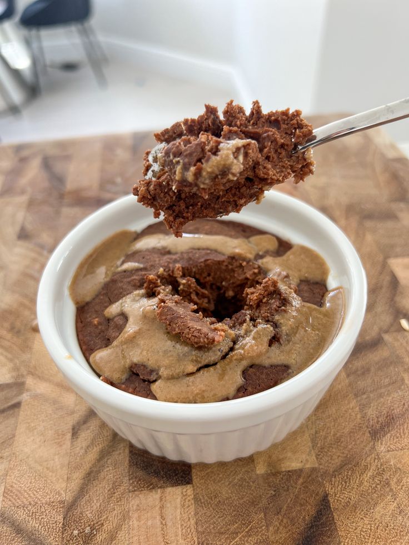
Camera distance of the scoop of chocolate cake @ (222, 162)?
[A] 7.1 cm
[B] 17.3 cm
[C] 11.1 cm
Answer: B
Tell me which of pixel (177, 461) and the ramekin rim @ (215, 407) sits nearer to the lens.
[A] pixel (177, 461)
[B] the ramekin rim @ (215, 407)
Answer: B
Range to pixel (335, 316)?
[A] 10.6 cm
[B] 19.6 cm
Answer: B
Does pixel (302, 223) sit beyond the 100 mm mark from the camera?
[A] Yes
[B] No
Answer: A
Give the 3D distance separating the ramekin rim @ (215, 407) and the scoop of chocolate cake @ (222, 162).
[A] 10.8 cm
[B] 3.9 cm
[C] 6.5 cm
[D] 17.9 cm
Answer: C
